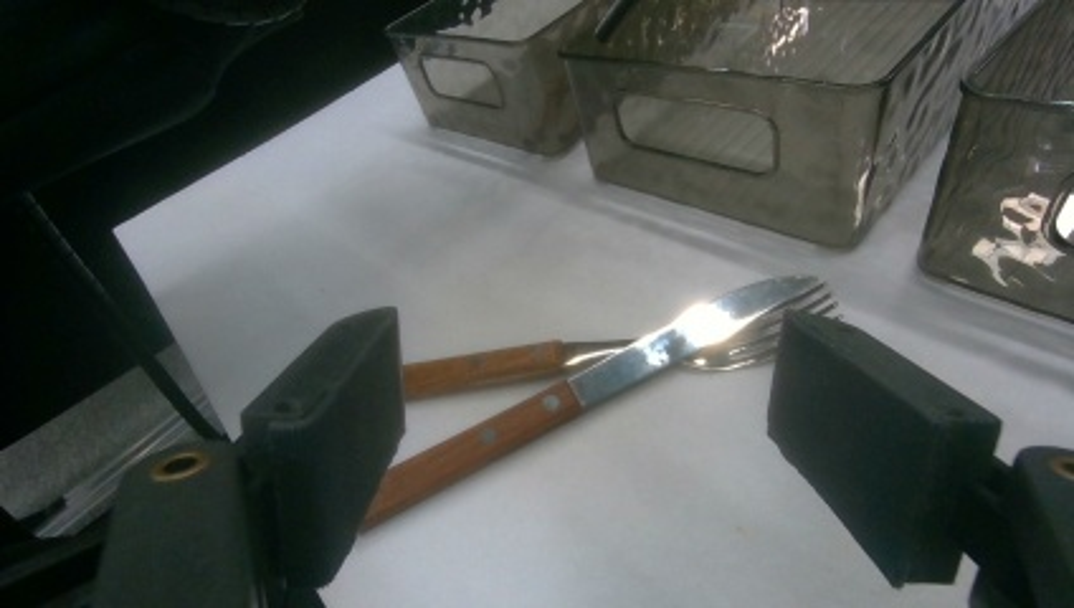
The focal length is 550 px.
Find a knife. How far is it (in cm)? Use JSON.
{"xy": [705, 325], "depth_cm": 22.1}
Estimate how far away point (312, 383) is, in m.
0.071
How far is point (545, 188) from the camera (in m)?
0.333
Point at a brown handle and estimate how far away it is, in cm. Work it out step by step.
Location: (495, 437)
Edge pixels: (456, 436), (475, 472)
Span in pixels = √((475 − 456)² + (472 − 436)²) = 41 px
Actual span ≈ 1.5 cm
Distance = focal length × actual span ÷ span in pixels = 550 × 1.5 ÷ 41 = 20.1 cm
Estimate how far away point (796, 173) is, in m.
0.222
